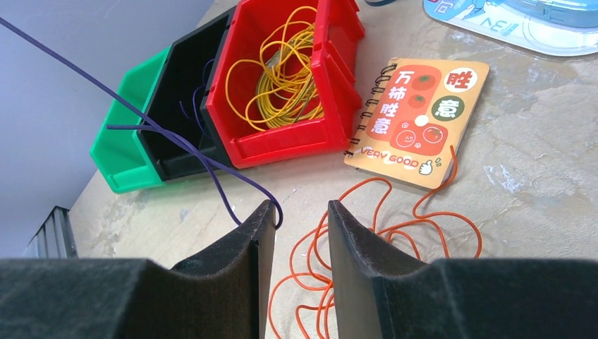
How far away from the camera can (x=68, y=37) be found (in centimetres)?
53.6

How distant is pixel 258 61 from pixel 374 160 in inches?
7.02

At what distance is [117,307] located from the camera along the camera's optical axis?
3.1cm

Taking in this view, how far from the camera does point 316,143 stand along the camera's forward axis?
24.7 centimetres

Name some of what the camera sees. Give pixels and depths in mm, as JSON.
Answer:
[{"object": "red bin", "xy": [282, 145], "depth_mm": 265}, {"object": "notebook", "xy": [416, 116], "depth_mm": 232}]

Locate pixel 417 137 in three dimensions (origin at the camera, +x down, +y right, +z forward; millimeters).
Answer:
(-27, 83, 224)

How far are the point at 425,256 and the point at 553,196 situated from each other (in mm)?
80

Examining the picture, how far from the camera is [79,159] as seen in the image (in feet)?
2.02

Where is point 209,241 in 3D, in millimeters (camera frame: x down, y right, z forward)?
(70, -100, 323)

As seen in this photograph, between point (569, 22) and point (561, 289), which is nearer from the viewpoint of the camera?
point (561, 289)

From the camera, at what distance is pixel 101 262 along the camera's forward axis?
0.03m

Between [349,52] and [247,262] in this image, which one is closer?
[247,262]

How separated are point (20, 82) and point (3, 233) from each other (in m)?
0.29

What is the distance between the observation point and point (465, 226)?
0.19m

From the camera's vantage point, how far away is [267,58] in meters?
0.34

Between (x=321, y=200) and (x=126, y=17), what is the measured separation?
0.57 m

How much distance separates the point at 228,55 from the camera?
0.973ft
